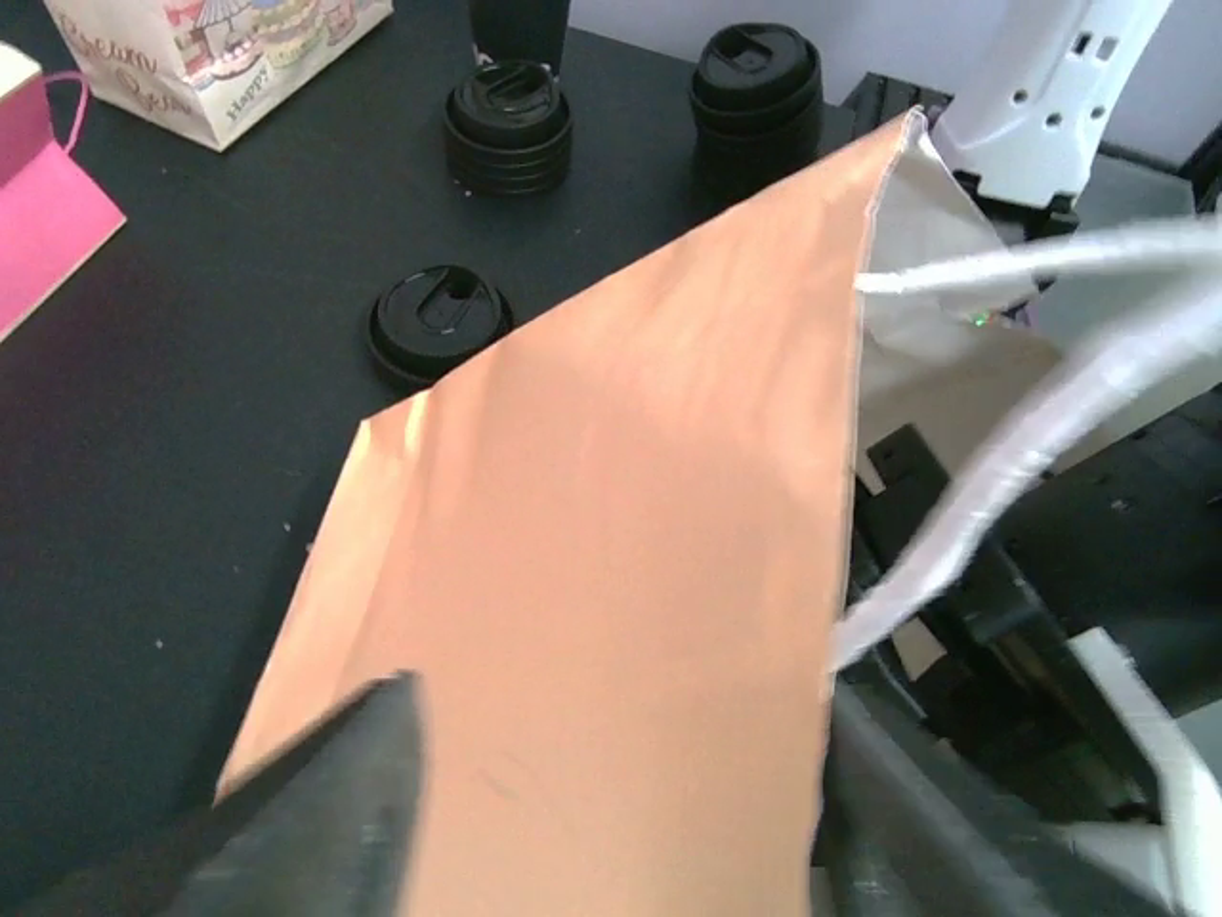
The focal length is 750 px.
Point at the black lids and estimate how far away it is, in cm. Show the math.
Position in the image: (438, 318)
Edge pixels: (375, 359), (486, 284)
Apparent size = √((486 - 375)² + (359 - 284)²) = 134 px
True size ≈ 7.8 cm
Depth = focal length · true size / apparent size = 750 · 7.8 / 134 = 43.7 cm
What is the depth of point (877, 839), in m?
0.073
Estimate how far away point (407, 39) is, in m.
0.599
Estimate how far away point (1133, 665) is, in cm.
14.9
